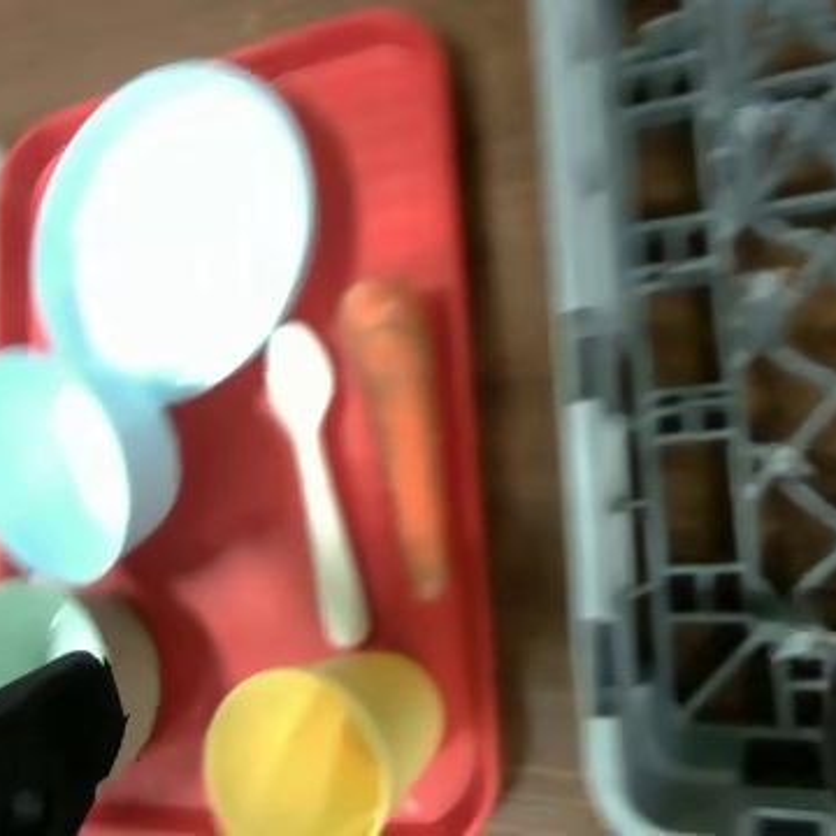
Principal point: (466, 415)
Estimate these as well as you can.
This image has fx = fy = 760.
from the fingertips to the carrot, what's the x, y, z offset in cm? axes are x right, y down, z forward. (-3.5, -7.5, 23.5)
